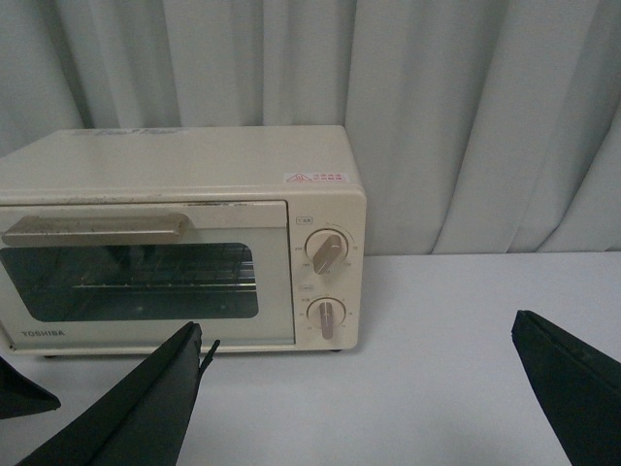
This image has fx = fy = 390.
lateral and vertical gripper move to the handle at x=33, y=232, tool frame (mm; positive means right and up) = -220, -73
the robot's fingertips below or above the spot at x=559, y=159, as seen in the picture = below
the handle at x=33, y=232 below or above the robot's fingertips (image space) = above
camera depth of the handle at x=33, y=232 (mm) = 291
